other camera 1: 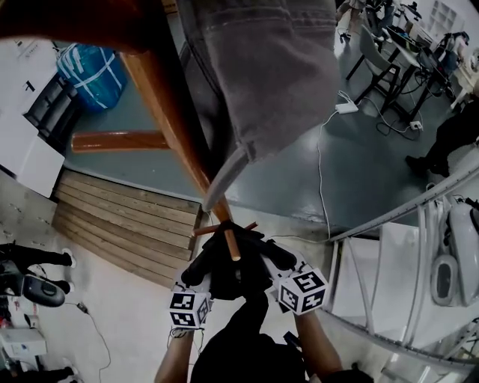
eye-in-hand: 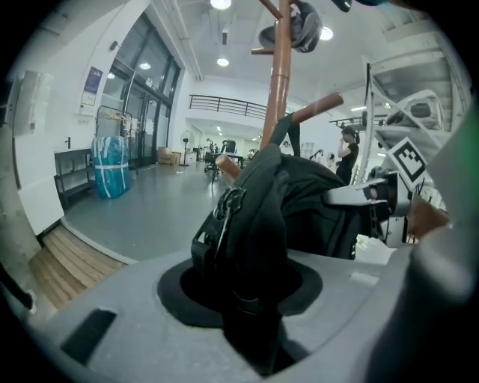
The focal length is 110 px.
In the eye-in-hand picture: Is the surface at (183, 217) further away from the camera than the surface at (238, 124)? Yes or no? no
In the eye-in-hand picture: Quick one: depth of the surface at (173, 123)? Close to 3.92 m.
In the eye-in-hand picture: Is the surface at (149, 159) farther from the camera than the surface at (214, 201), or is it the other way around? The surface at (149, 159) is further away.
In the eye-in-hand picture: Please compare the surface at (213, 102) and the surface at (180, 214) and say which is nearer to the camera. That would be the surface at (180, 214).
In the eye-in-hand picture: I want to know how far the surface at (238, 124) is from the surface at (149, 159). Best guess: 4.25 m.
